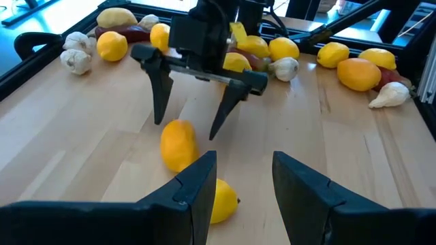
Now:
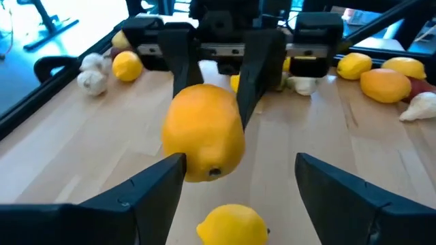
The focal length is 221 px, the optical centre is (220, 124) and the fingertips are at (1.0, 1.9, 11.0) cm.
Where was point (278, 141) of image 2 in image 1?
[257, 124]
